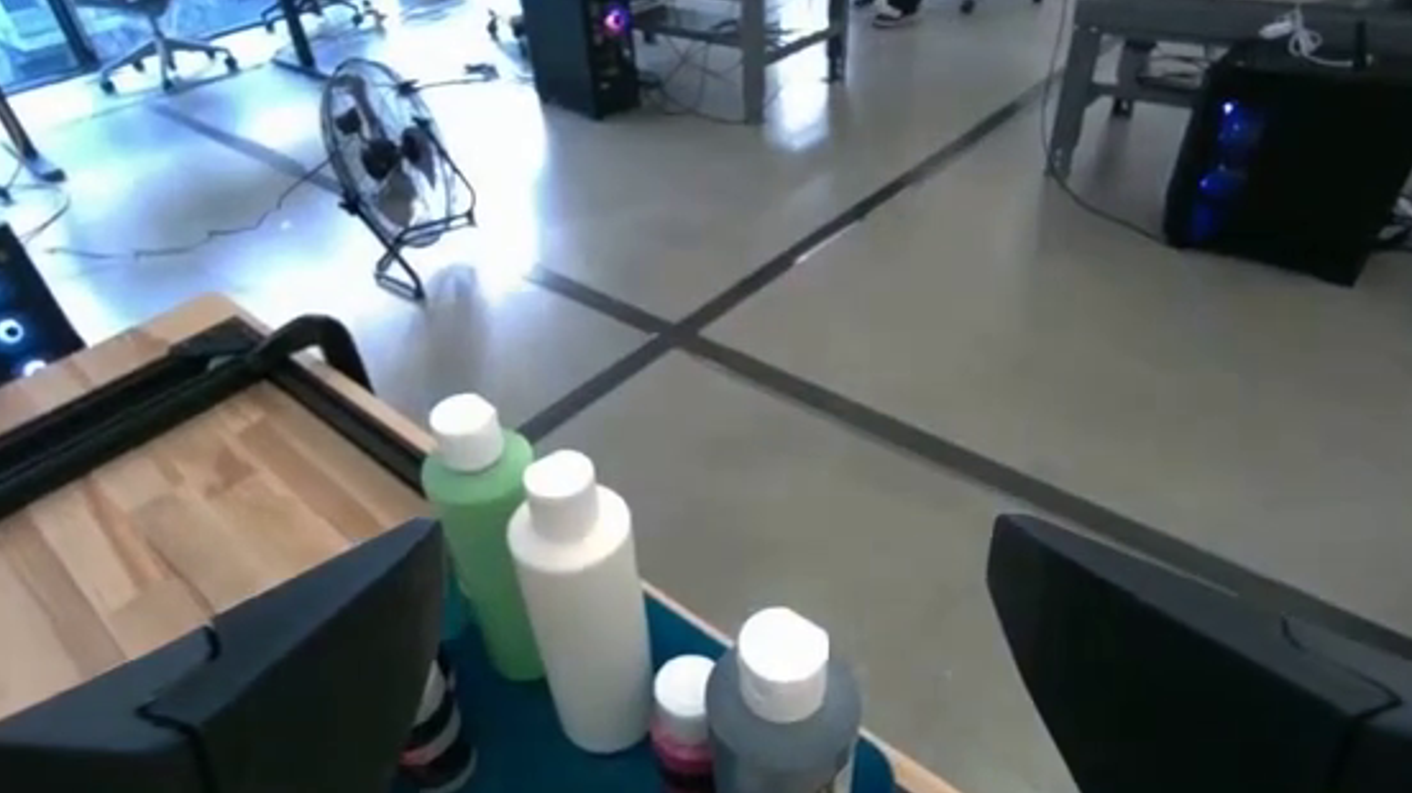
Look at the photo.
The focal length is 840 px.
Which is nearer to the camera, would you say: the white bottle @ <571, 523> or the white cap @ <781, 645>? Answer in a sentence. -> The white cap is closer.
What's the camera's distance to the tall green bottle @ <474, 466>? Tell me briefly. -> Somewhere near 34.9 centimetres.
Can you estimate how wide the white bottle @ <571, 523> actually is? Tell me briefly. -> roughly 4.7 centimetres
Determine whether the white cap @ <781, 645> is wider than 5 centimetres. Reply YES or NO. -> NO.
